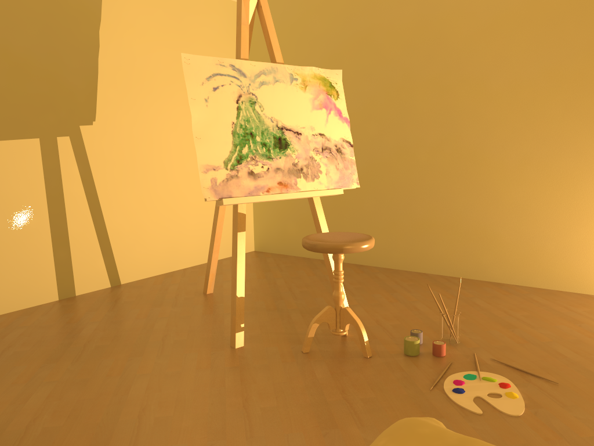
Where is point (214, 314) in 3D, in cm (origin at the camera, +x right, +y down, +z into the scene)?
(-49, 55, 309)

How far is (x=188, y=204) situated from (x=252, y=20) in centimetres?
188

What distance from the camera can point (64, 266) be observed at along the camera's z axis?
3.48m

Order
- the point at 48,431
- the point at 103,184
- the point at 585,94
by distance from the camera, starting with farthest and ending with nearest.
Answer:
1. the point at 103,184
2. the point at 585,94
3. the point at 48,431

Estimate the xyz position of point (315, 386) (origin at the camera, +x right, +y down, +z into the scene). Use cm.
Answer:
(8, 67, 212)

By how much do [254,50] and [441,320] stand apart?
3.21 m

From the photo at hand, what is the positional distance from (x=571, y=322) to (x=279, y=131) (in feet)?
6.25

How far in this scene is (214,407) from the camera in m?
1.96

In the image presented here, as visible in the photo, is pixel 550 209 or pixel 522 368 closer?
pixel 522 368

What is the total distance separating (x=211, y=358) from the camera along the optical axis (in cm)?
244

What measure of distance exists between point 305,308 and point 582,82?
7.32 feet

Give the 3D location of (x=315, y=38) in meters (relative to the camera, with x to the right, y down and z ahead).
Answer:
(0.15, -1.55, 4.34)

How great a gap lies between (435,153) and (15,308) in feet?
10.0

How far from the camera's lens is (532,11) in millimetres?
3336

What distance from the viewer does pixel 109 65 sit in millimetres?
3654

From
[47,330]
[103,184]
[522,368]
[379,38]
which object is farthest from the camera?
[379,38]

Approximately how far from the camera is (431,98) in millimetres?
3804

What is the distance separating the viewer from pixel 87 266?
11.9ft

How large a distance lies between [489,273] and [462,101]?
1.25m

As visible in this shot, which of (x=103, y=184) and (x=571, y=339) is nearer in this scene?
(x=571, y=339)

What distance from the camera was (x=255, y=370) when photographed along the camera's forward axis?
2.29 metres

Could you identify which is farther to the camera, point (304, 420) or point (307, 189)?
point (307, 189)

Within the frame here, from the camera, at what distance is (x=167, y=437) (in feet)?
5.79
